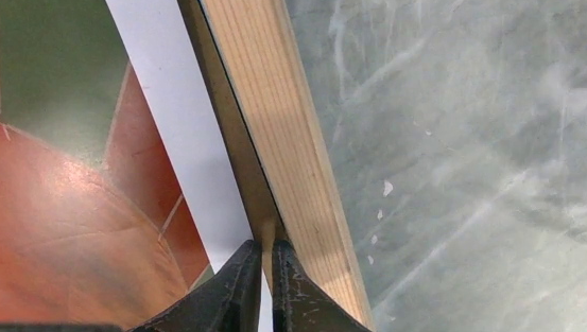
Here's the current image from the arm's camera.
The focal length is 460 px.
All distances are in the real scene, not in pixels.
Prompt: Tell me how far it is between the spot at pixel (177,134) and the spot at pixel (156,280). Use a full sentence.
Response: In the real scene, the spot at pixel (177,134) and the spot at pixel (156,280) are separated by 5.1 centimeters, point to point.

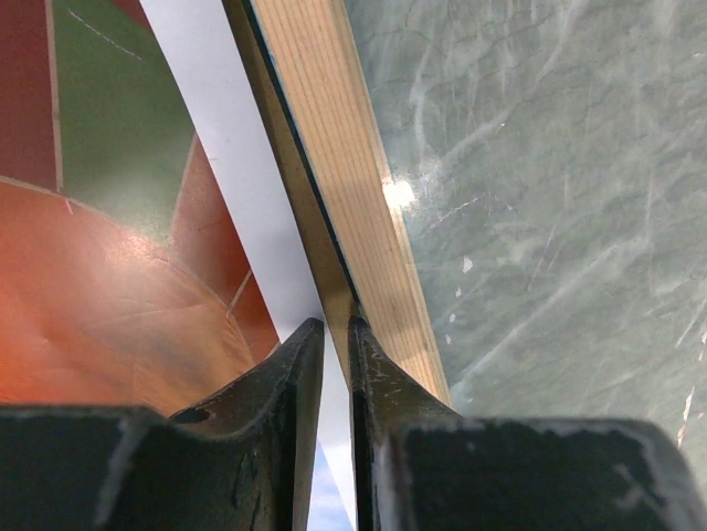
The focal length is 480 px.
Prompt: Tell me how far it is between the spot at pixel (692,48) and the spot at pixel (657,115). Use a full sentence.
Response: In the real scene, the spot at pixel (692,48) and the spot at pixel (657,115) are separated by 1.9 centimeters, point to point.

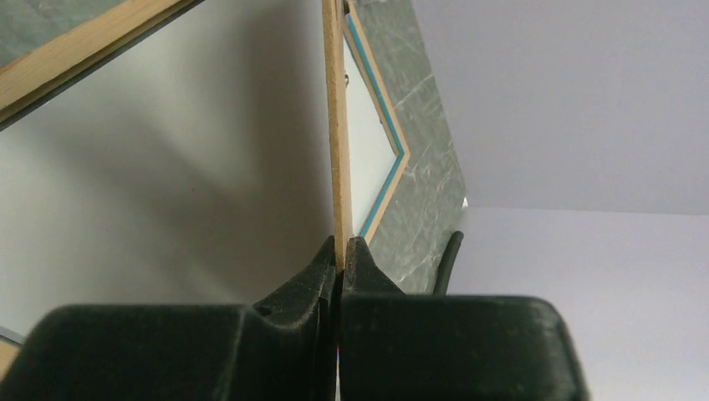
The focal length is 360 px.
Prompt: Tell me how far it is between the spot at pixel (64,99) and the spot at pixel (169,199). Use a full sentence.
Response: In the real scene, the spot at pixel (64,99) and the spot at pixel (169,199) are separated by 8.6 centimeters, point to point.

